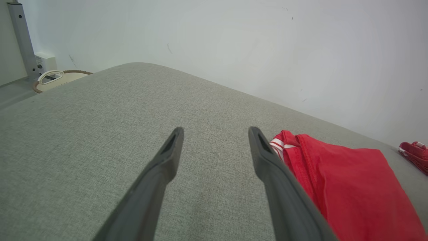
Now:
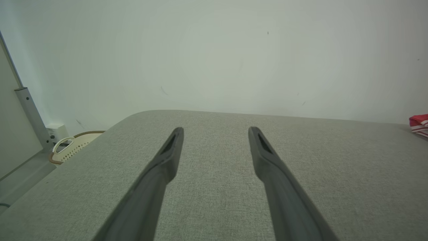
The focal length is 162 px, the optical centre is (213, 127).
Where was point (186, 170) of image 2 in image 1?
[183, 125]
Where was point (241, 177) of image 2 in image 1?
[236, 144]
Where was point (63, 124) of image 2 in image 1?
[54, 56]
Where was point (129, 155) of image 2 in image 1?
[125, 97]
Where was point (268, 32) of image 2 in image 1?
[293, 17]
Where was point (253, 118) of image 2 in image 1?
[255, 98]
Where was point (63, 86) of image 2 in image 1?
[61, 14]
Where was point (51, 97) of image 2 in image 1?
[46, 23]
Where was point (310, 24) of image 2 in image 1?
[337, 21]
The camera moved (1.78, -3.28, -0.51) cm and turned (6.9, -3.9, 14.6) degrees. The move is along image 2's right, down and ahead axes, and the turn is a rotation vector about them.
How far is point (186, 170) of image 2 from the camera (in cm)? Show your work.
Match in image 1: (183, 125)
Lens distortion: small
Without the rotation = (183, 125) rotated by (-6.9, 3.9, -14.6) degrees = (197, 151)
Disparity in y = 151 − 170 = -19 px
Pixels from centre = 151 − 127 = 24 px
Depth = (focal length × move down − pixels from centre × move ahead) ÷ disparity = (162 × (-3.28) − 24 × (-0.51)) ÷ (-19) = (-531.36 − (-12.24)) ÷ (-19) = -519.12 ÷ (-19) = 27.3 cm
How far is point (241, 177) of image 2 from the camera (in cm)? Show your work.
Match in image 1: (236, 144)
Lens distortion: small
Without the rotation = (236, 144) rotated by (-6.9, 3.9, -14.6) degrees = (254, 156)
Disparity in y = 156 − 177 = -21 px
Pixels from centre = 156 − 127 = 29 px
Depth = (focal length × move down − pixels from centre × move ahead) ÷ disparity = (162 × (-3.28) − 29 × (-0.51)) ÷ (-21) = (-531.36 − (-14.79)) ÷ (-21) = -516.57 ÷ (-21) = 24.6 cm
